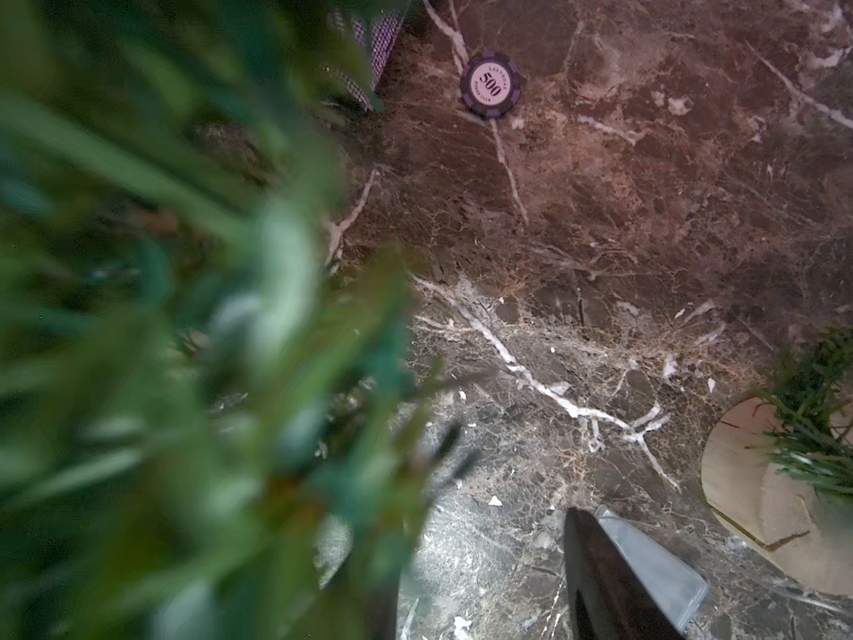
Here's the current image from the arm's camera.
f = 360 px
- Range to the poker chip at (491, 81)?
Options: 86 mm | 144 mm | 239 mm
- 239 mm
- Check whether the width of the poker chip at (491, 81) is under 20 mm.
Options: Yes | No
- No
